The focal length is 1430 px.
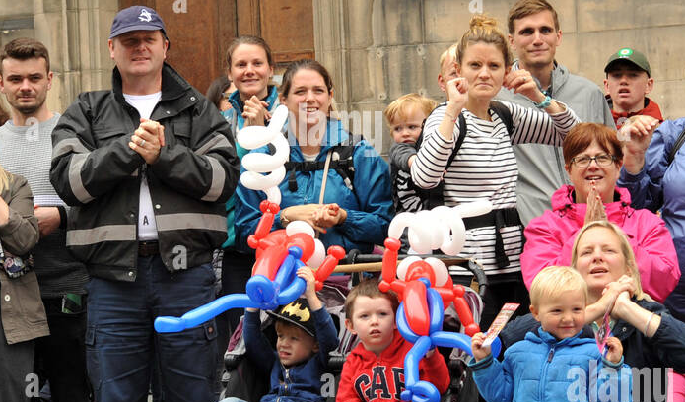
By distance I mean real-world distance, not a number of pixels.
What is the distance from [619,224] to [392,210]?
125 cm

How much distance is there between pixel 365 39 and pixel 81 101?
487cm

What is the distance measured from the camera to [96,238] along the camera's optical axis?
6.78 metres

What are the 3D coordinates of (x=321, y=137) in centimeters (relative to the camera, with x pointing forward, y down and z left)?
(743, -33, 11)

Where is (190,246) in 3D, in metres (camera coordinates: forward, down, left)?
(6.81, 0.22, 0.72)

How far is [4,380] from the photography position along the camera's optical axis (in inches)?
274

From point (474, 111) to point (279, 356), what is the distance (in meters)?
1.62

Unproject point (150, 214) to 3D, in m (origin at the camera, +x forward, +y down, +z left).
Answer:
(6.81, 0.06, 0.91)

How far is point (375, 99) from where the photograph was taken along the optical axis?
11.6 metres

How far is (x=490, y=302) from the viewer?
700 centimetres

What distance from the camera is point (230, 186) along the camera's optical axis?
6.87 metres

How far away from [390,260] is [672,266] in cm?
134

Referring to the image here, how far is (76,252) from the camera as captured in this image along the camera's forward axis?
6837 mm

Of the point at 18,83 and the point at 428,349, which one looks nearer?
the point at 428,349

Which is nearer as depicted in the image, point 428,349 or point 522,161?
point 428,349

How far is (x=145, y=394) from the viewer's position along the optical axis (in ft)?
22.4

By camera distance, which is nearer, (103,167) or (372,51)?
(103,167)

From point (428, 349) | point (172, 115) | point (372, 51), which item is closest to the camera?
point (428, 349)

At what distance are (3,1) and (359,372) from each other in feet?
25.1

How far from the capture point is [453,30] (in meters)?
11.5

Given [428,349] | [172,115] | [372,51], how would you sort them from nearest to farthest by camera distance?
[428,349] < [172,115] < [372,51]

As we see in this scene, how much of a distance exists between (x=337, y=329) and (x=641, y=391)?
4.53 ft

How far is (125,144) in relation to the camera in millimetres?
6655
